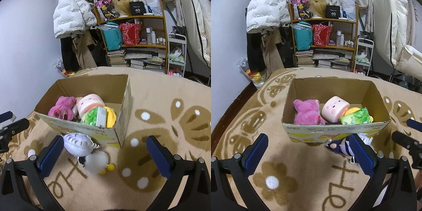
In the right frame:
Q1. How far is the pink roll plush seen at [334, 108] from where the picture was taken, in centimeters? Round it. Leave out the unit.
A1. 27

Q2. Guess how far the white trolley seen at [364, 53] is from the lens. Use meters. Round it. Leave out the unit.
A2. 0.95

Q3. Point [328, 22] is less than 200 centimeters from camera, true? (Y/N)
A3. Y

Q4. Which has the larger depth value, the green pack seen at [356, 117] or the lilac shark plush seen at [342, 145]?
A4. green pack

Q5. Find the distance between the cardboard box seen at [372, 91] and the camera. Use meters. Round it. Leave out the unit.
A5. 0.27

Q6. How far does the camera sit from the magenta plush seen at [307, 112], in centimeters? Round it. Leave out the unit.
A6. 22

